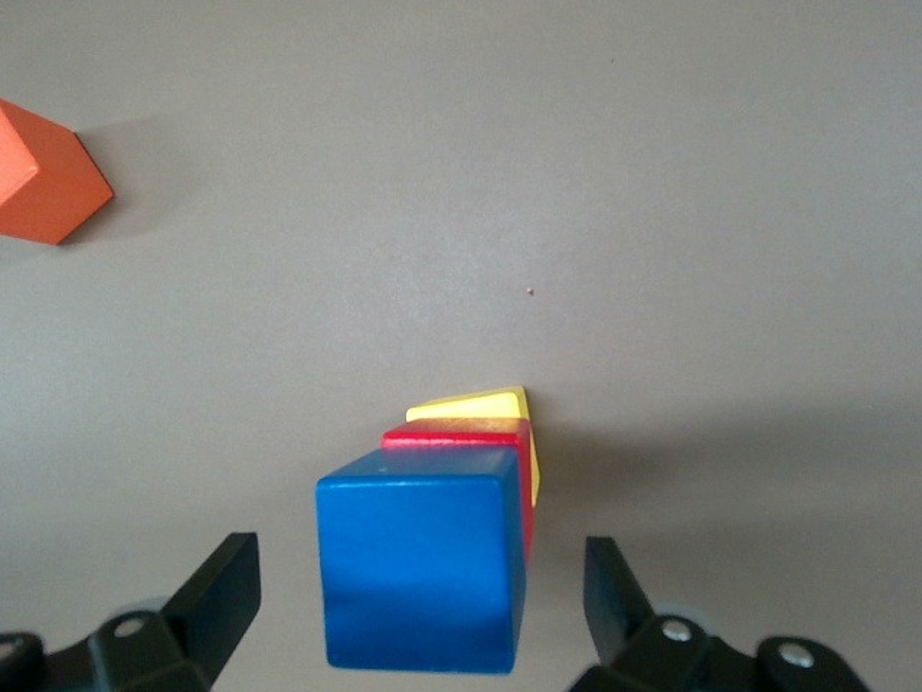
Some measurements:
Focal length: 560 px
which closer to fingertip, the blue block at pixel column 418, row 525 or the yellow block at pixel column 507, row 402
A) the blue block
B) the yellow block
A)
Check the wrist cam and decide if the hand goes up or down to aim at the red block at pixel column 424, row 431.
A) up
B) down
A)
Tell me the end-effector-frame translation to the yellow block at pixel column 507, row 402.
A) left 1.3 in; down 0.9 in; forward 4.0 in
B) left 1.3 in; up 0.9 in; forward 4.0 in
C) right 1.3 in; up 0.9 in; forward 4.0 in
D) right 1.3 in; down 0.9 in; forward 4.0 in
C)
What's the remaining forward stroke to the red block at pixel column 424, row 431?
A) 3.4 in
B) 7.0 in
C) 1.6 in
C)
